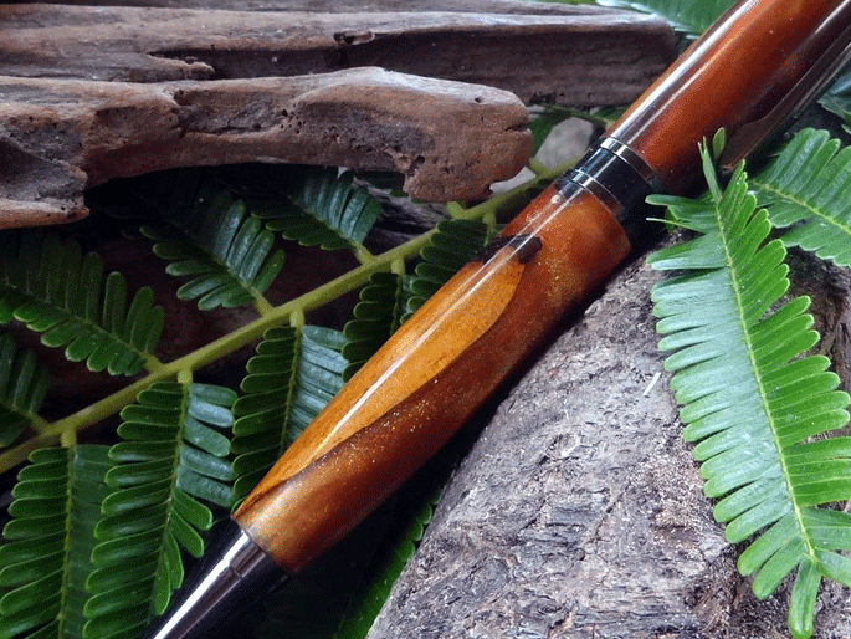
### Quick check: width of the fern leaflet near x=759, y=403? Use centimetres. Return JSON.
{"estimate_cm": 1.6}

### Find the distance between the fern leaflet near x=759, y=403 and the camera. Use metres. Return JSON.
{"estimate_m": 0.137}

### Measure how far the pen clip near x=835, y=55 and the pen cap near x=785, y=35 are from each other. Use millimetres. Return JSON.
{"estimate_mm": 8}

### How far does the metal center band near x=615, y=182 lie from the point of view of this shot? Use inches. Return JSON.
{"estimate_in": 6.3}

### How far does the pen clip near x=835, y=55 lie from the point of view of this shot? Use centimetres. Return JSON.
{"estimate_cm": 16.5}

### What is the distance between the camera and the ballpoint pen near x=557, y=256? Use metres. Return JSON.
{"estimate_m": 0.157}

